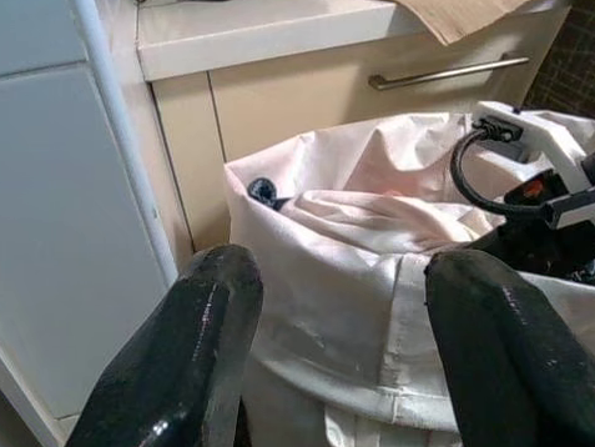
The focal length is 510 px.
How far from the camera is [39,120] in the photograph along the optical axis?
0.271 m

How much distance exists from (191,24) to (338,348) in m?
0.381

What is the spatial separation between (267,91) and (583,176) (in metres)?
0.363

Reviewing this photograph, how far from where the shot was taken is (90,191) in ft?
1.000

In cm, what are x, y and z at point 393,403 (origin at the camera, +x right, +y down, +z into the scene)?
(5.7, 10.8, 30.3)

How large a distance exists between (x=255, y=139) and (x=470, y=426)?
20.77 inches

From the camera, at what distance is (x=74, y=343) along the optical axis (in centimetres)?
36.3

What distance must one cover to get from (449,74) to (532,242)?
34.5cm

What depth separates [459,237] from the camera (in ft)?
1.203

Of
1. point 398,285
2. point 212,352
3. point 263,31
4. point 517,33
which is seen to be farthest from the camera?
point 517,33

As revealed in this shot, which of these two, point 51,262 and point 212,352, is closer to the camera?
point 212,352

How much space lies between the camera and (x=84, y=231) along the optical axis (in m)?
0.318

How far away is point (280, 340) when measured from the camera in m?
0.339

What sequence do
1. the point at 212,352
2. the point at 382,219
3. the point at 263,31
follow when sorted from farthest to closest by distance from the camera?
the point at 263,31 > the point at 382,219 > the point at 212,352

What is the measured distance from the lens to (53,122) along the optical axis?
0.274 meters

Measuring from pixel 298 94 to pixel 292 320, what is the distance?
0.318 m

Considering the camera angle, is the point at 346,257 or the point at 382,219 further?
the point at 382,219

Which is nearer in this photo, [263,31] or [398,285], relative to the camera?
[398,285]

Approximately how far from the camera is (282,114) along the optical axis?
577 mm

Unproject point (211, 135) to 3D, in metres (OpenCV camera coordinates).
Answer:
(-0.096, -0.098, 0.566)

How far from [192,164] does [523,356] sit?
54.2 cm

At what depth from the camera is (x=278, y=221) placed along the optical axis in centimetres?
32.5

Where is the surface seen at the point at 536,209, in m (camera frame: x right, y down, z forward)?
(0.113, -0.007, 0.238)
